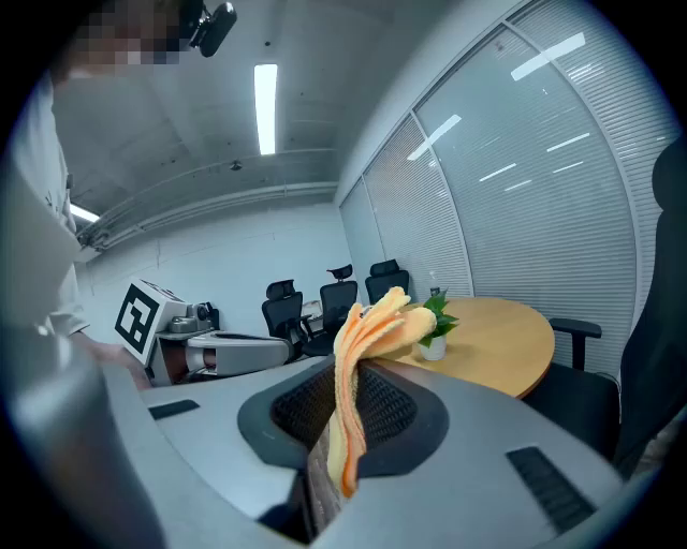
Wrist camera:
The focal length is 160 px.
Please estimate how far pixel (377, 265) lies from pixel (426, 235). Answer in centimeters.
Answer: Around 69.1 cm
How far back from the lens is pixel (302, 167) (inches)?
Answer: Around 106.5 in
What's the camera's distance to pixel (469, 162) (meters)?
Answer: Around 0.826 m
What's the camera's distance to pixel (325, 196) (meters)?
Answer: Around 3.185 m
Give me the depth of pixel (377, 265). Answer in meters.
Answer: Around 1.907 m
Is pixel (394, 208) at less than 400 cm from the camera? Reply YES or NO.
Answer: YES
